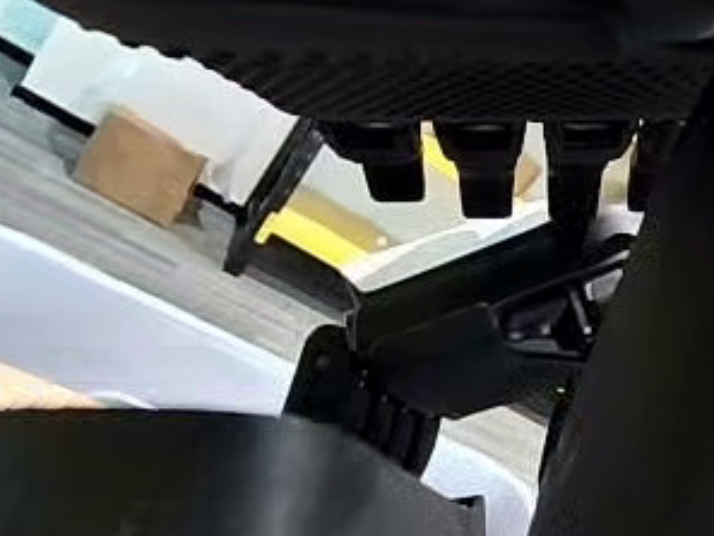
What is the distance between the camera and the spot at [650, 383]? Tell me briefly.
Roughly 2.8 inches from the viewpoint.

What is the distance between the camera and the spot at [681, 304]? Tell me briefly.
Roughly 2.6 inches from the viewpoint.

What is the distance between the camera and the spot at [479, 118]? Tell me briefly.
Roughly 3.5 inches from the viewpoint.

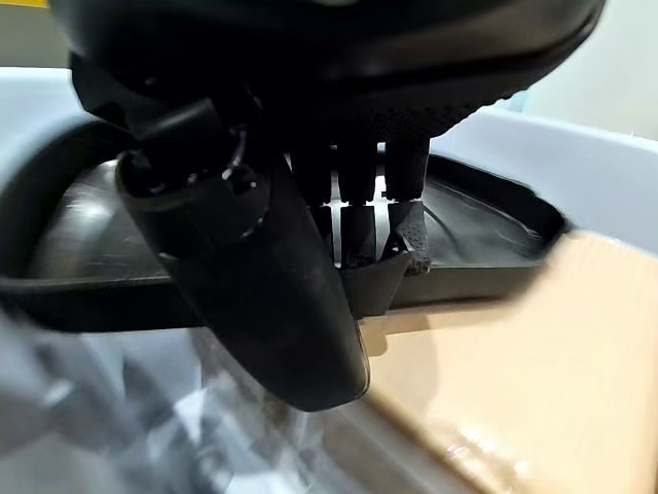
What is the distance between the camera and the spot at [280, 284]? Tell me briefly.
Roughly 2.5 inches from the viewpoint.

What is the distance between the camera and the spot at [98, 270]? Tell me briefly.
Roughly 5.1 inches from the viewpoint.

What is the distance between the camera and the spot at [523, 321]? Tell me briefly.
Roughly 6.4 inches from the viewpoint.

